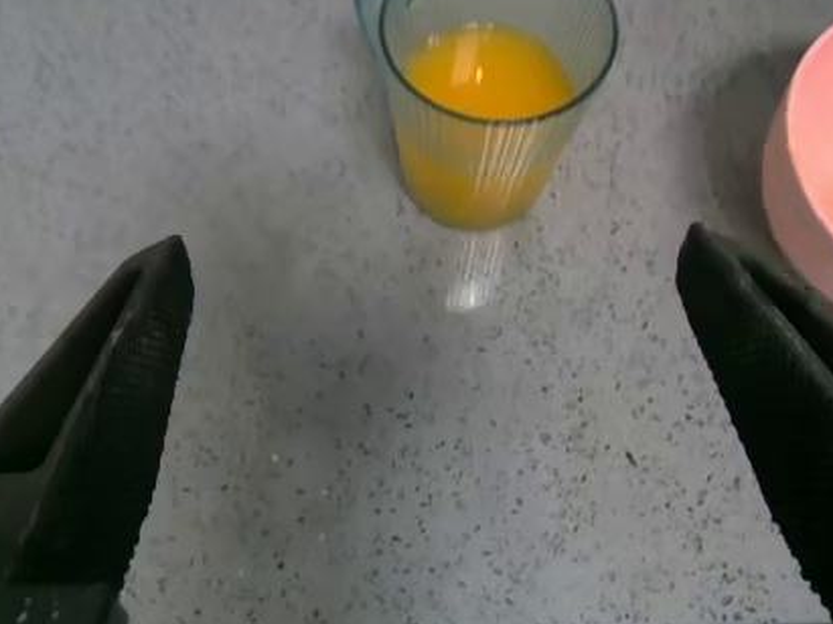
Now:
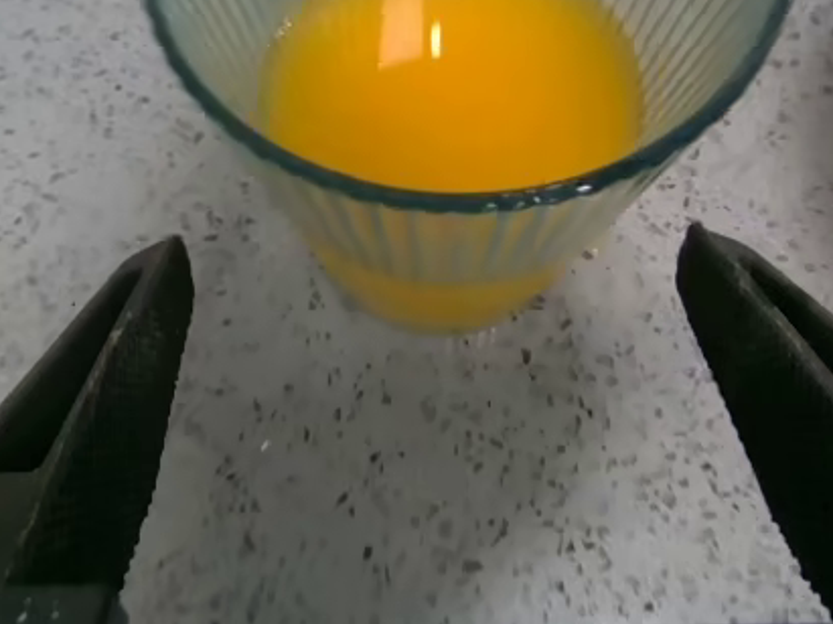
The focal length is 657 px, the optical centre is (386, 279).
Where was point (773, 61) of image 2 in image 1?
[666, 97]
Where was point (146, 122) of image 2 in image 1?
[303, 110]
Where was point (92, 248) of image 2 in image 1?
[271, 177]
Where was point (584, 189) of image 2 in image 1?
[532, 124]
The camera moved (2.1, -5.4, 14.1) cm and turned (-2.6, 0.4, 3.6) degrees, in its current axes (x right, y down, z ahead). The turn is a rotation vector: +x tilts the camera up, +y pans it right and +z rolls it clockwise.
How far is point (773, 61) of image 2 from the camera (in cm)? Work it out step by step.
In image 1: (666, 97)
Lens distortion: small
With the camera's turn undone = (666, 97) rotated by (2.6, -0.4, -3.6) degrees = (652, 48)
Parallax in x = 652 - 773 = -121 px
Pixels from centre = 652 - 386 = 266 px
Depth = (focal length * move right - pixels from centre * move ahead) / parallax = (657 * 2.1 - 266 * 14.1) / (-121) = (1379.7 - 3750.6) / (-121) = -2370.9 / (-121) = 19.6 cm
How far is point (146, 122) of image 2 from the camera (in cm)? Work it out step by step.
In image 1: (303, 110)
Lens distortion: small
With the camera's turn undone = (303, 110) rotated by (2.6, -0.4, -3.6) degrees = (286, 83)
Parallax in x = 286 - 146 = 140 px
Pixels from centre = 286 - 386 = -100 px
Depth = (focal length * move right - pixels from centre * move ahead) / parallax = (657 * 2.1 - (-100) * 14.1) / 140 = (1379.7 - (-1410)) / 140 = 2789.7 / 140 = 19.9 cm
